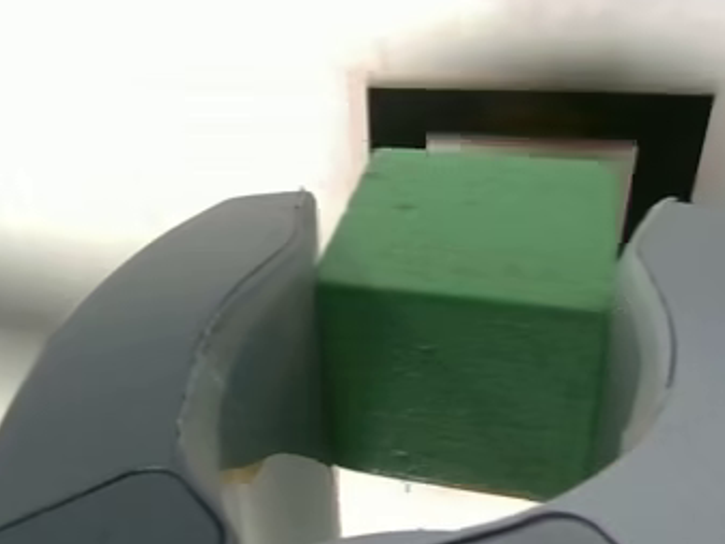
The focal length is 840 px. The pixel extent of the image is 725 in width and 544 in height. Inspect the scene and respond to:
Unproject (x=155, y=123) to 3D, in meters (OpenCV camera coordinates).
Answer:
(-0.067, -0.048, 0.269)

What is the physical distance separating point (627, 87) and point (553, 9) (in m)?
0.031

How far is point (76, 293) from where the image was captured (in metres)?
0.321

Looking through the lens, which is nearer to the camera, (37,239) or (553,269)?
(553,269)

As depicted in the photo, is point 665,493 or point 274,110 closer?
point 665,493

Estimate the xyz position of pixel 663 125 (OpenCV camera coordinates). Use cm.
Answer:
(8.6, -4.2, 24.5)

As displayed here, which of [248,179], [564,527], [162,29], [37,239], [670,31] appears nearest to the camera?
[564,527]

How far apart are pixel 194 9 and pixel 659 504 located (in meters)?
0.215

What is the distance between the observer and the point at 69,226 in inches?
11.86

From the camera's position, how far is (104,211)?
29.5cm

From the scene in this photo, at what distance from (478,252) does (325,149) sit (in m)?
0.158

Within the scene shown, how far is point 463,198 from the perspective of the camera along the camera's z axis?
0.413 ft

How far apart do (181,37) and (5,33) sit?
0.058m

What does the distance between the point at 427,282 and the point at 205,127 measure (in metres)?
0.175

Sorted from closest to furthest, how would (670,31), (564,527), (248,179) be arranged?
(564,527), (670,31), (248,179)

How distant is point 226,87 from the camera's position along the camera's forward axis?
0.845 feet

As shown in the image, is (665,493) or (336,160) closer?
(665,493)

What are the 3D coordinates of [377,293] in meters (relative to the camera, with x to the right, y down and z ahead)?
(0.002, 0.003, 0.110)

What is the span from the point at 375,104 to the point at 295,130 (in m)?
0.027

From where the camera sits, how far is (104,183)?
28.7cm

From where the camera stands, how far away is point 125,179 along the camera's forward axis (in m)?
0.284

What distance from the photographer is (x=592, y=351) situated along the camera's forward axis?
0.346 ft

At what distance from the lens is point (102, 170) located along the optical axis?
28.4cm
